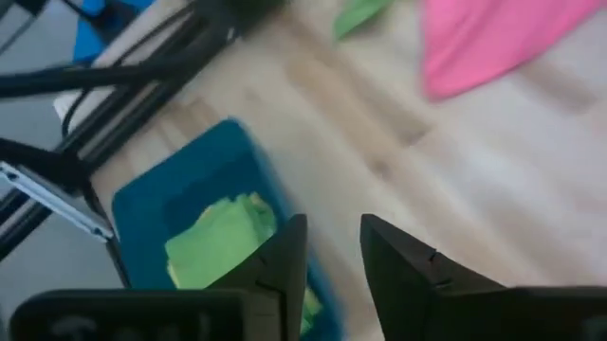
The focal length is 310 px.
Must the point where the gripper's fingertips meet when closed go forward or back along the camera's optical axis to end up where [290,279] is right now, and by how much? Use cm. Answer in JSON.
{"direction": "back", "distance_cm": 4.5}

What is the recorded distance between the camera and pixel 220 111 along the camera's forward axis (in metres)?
0.418

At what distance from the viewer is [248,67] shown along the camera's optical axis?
16.61 inches

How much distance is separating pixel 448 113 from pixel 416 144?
4.7cm

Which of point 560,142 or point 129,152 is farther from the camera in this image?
point 129,152

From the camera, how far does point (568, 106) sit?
296mm

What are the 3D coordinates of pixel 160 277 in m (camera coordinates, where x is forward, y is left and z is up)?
(0.344, 0.161, -0.118)

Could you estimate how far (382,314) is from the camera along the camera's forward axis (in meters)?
0.086

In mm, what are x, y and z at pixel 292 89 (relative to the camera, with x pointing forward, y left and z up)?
(393, 14, 105)

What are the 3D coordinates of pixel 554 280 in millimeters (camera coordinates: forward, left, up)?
(270, -221, -96)

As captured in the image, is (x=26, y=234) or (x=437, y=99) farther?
(x=26, y=234)

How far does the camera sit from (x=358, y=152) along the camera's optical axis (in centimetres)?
34.9

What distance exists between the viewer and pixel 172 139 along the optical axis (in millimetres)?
432

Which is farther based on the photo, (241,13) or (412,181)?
(241,13)

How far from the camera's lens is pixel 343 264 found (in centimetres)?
32.6

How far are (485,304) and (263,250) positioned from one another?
0.048 metres

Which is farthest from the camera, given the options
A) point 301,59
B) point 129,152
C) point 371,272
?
point 129,152

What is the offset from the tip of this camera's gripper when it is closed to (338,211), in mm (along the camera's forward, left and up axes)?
(232, -27, -25)

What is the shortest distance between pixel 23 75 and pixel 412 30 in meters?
0.437

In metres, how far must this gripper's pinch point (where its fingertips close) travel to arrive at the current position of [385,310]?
0.034

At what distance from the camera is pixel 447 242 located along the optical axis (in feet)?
0.991

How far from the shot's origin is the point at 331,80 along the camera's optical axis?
0.379 meters

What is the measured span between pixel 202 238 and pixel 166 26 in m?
0.338

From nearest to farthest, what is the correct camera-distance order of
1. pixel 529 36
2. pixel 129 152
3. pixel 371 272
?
1. pixel 371 272
2. pixel 529 36
3. pixel 129 152

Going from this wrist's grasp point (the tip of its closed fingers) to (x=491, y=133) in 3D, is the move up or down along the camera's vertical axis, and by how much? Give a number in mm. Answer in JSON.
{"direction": "up", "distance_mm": 58}

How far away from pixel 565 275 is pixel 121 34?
2.202ft

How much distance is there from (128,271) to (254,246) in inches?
5.73
